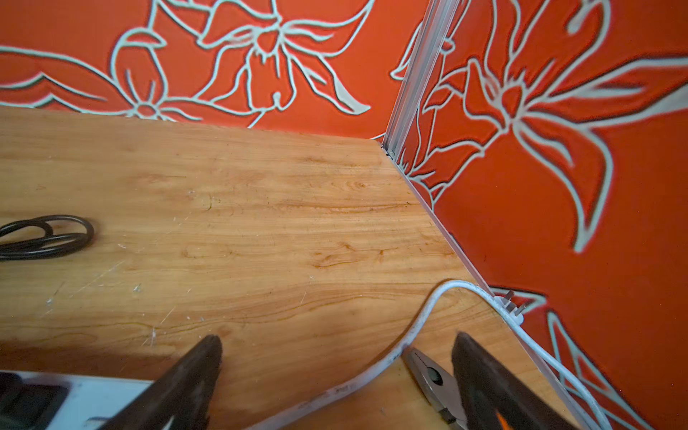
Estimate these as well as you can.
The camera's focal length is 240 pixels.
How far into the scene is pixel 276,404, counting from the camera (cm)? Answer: 15.9 centimeters.
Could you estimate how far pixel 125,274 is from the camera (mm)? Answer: 199 millimeters.
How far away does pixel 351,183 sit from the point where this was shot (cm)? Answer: 37.1 centimeters.
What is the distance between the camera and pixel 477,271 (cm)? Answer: 33.7 centimeters.
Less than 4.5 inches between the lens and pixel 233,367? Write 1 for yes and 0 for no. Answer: 0
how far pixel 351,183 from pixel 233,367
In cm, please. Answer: 26.5 centimeters.
